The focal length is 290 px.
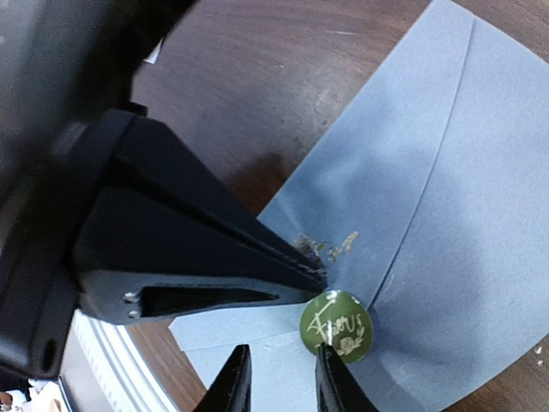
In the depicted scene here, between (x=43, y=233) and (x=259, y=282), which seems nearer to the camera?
(x=43, y=233)

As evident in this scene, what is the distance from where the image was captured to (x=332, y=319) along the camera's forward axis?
101 mm

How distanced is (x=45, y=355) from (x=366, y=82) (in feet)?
0.417

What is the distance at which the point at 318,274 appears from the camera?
0.100 meters

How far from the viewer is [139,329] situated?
183 millimetres

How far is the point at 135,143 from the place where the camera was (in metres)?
0.068

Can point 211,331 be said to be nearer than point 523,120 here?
No

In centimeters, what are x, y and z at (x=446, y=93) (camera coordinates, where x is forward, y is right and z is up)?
(8.3, 5.7, 3.8)

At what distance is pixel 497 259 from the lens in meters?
0.072

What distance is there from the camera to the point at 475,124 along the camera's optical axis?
0.078 meters

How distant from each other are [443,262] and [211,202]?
0.074 meters

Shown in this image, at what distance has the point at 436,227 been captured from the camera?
0.084 m

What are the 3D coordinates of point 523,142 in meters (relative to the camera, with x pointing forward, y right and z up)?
(0.069, 0.079, 0.020)

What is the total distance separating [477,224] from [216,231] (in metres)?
0.079

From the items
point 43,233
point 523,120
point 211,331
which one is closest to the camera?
point 43,233

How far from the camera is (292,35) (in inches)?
4.78

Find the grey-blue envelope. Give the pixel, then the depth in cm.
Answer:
[429,215], 8.6 cm
